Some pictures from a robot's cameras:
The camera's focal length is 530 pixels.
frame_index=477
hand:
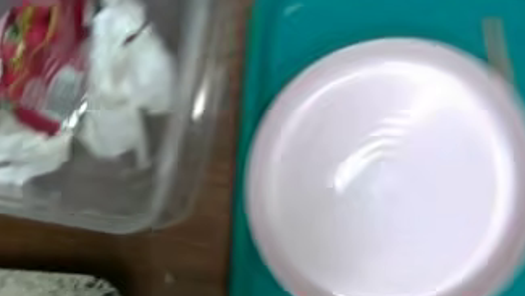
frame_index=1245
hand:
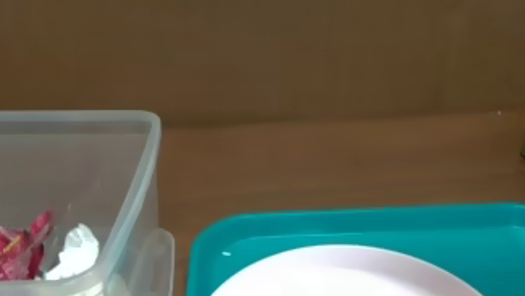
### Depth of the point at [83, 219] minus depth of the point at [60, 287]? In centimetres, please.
It's 18.3 centimeters farther away.

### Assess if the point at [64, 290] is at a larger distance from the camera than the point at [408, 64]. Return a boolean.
False

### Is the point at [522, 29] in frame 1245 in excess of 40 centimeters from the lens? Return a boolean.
True

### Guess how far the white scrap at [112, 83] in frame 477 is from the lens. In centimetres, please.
The white scrap at [112, 83] in frame 477 sits about 31.6 centimeters away.

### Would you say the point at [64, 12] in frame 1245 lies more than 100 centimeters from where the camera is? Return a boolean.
False

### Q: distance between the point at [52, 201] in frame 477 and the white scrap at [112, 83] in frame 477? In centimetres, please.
Roughly 9.4 centimeters.

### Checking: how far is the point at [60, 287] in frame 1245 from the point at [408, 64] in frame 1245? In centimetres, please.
The distance is about 49.9 centimeters.

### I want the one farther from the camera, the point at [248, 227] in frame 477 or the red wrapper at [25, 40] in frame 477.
That would be the point at [248, 227] in frame 477.

